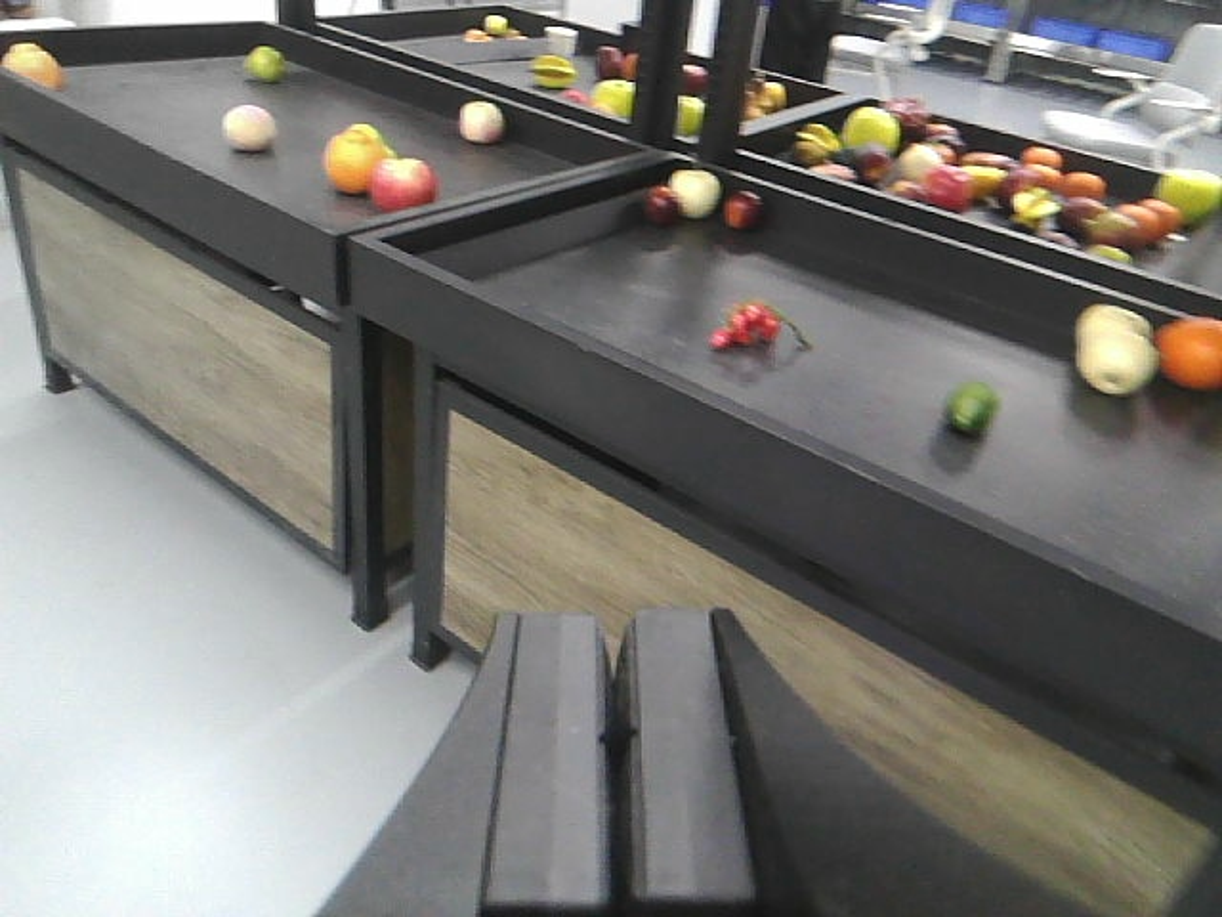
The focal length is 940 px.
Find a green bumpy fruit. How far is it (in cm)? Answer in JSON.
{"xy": [554, 71], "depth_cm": 219.6}
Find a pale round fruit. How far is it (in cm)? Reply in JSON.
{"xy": [249, 125], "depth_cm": 152.9}
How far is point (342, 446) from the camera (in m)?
1.43
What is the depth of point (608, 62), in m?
2.31
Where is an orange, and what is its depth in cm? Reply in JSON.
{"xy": [1190, 342], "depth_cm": 117.9}
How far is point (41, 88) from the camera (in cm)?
152.4
